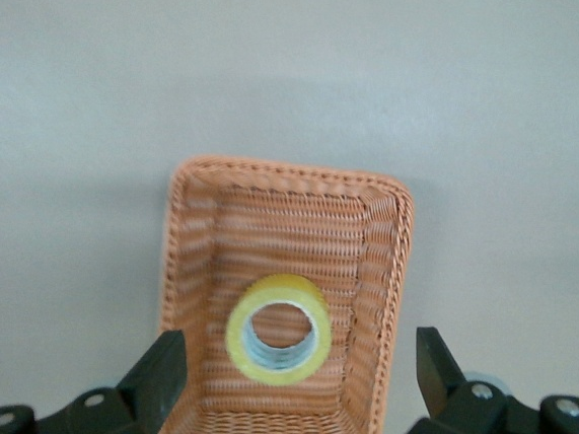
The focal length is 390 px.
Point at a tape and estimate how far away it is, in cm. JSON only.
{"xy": [271, 365], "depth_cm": 42.6}
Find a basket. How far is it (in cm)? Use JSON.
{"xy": [248, 220], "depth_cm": 44.4}
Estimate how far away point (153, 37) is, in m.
0.418
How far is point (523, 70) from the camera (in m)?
0.441
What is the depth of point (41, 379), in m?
0.453
